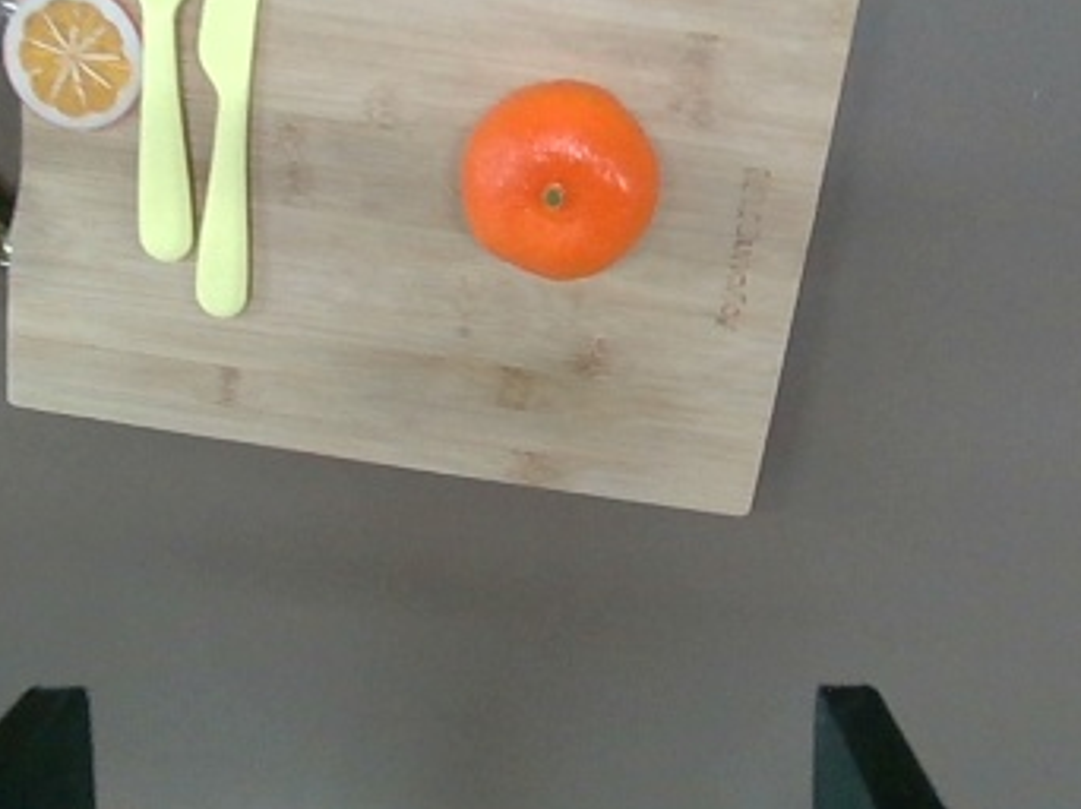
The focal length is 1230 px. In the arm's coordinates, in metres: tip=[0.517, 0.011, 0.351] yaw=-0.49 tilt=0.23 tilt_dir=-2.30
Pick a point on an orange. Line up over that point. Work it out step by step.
Orange: pixel (557, 165)
Where the gripper would land: (549, 174)
Error right in the picture ≈ 0.003 m
Error up in the picture ≈ 0.004 m
Picture right, in the arm's axes = (cos(yaw), sin(yaw)) = (cos(-0.49), sin(-0.49)) = (0.882, -0.471)
Picture up, in the arm's axes = (-sin(yaw), cos(yaw)) = (0.471, 0.882)
Move = error right × picture right + error up × picture up = 0.003 × (0.882, -0.471) + 0.004 × (0.471, 0.882) = (0.005, 0.002) m
Goal = tip + move = (0.517, 0.011) + (0.005, 0.002) = (0.522, 0.013) m
Length of the move = √(0.005² + 0.002²) = 0.005 m
Lined up before the move (within 0.02 m)? 0.005 < 0.02, so yes
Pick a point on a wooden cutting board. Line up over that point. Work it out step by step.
Wooden cutting board: pixel (387, 346)
Where the gripper would land: (549, 174)
Error right in the picture ≈ -0.073 m
Error up in the picture ≈ -0.089 m
Picture right, in the arm's axes = (cos(yaw), sin(yaw)) = (cos(-0.49), sin(-0.49)) = (0.882, -0.471)
Picture up, in the arm's axes = (-sin(yaw), cos(yaw)) = (0.471, 0.882)
Move = error right × picture right + error up × picture up = -0.073 × (0.882, -0.471) + (-0.089) × (0.471, 0.882) = (-0.106, -0.044) m
Goal = tip + move = (0.517, 0.011) + (-0.106, -0.044) = (0.411, -0.033) m
Length of the move = √((-0.106)² + (-0.044)²) = 0.115 m
Lined up before the move (within 0.02 m)? 0.115 ≥ 0.02, so no
